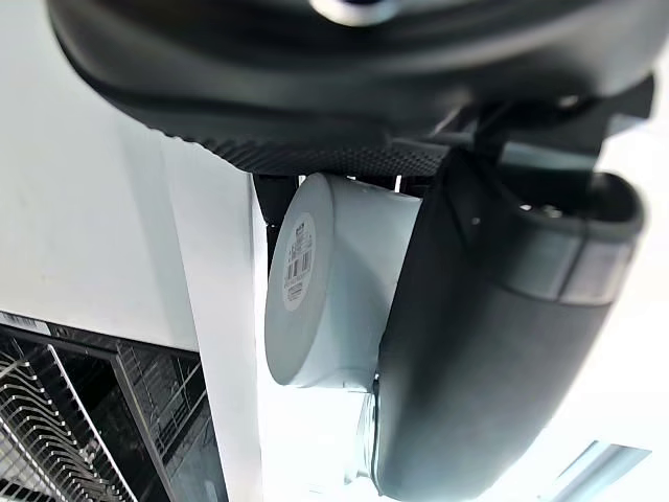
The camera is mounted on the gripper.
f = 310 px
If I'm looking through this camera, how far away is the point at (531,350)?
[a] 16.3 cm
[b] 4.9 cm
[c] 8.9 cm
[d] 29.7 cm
[b]
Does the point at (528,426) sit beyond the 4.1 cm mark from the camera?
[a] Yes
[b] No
[a]
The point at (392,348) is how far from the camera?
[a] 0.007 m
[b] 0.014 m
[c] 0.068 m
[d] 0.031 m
[c]
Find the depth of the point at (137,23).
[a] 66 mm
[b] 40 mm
[b]
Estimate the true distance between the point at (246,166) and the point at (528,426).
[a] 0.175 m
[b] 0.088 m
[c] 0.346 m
[b]
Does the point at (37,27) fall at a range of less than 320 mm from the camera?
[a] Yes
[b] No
[a]
